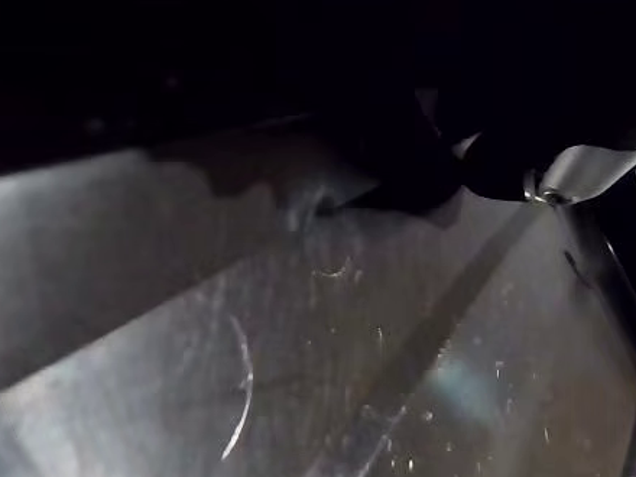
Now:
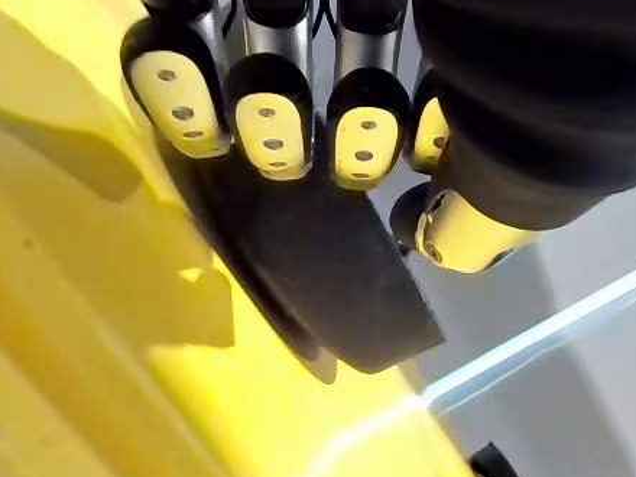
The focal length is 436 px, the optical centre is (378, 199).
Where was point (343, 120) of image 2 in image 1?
moved
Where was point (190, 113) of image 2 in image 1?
moved
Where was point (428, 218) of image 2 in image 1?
on the gripper
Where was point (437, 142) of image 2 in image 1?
moved
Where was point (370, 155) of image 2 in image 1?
moved
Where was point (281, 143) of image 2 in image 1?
moved
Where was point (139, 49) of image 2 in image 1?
moved
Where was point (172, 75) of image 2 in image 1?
moved
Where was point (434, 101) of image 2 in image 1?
moved
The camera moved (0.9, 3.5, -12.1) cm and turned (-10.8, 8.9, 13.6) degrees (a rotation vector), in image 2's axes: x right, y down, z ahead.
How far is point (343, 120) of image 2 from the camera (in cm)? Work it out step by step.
Match in image 1: it moved, so can't triangulate
Depth ≈ 10.1 cm
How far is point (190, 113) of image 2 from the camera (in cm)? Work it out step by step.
Match in image 1: it moved, so can't triangulate
Depth ≈ 10.0 cm
